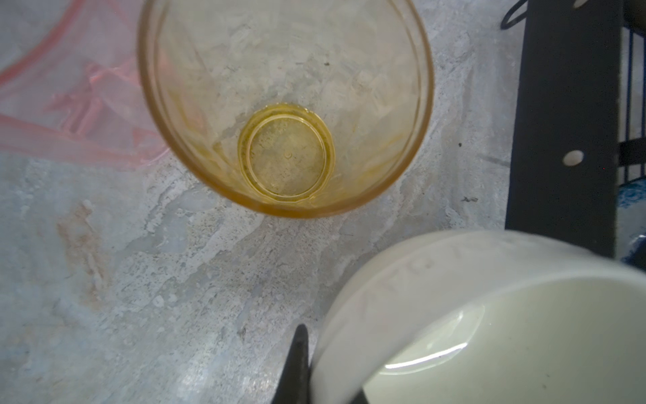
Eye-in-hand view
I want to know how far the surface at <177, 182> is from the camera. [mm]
around 139 mm
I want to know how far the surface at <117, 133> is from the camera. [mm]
around 135 mm
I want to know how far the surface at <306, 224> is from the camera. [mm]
around 152 mm
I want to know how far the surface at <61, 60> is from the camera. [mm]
around 133 mm
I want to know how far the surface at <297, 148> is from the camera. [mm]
around 154 mm
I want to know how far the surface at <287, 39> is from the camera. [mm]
around 159 mm
